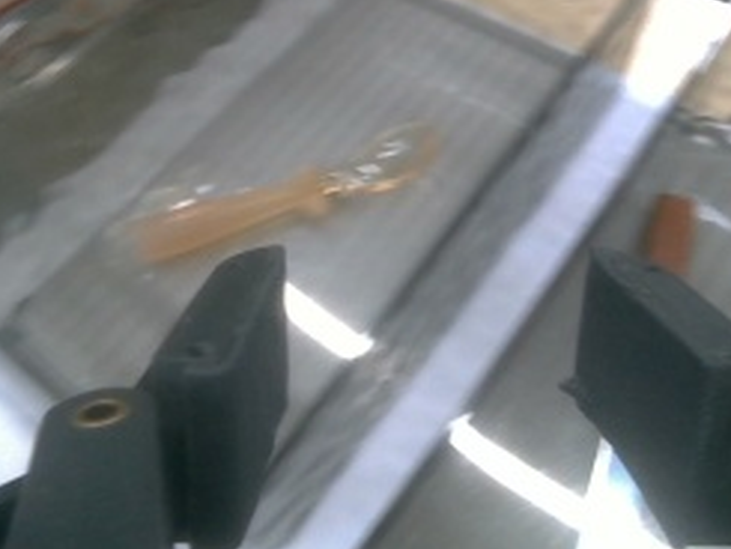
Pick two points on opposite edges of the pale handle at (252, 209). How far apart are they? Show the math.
Real size ≈ 7.8 cm
Endpoints: (137, 244), (323, 188)
Size in the image = √((323 − 137)² + (244 − 188)²) = 194 px
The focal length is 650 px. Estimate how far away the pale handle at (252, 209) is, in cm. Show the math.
Depth = focal length × real size ÷ size in the image = 650 × 7.8 ÷ 194 = 26.1 cm
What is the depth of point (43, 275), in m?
0.273
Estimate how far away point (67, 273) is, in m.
0.273
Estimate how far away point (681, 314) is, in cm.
7.9
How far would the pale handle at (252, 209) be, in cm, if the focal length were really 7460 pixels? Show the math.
Depth = focal length × real size ÷ size in the image = 7460 × 7.8 ÷ 194 = 299.9 cm
